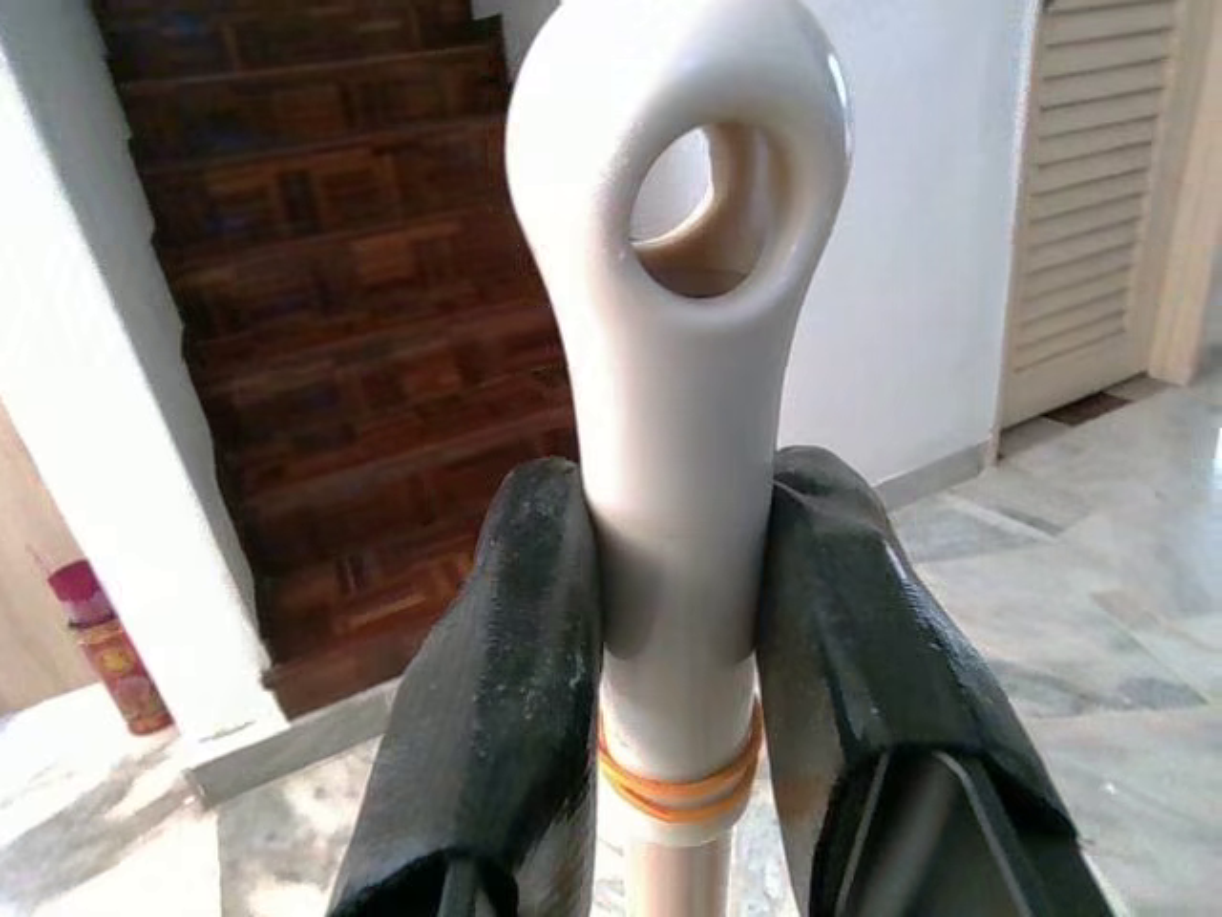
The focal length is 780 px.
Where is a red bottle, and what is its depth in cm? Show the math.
Pixel: (113, 652)
Opposite edges: (64, 567), (151, 732)
Apparent span = sqrt((151 - 64)**2 + (732 - 567)**2) = 187 px
Physical span ~ 27.6 cm
Distance = focal length * physical span / apparent span = 780 * 27.6 / 187 = 115.1 cm
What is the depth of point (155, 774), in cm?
110.2
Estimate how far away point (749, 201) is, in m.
0.068
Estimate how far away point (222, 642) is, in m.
0.929
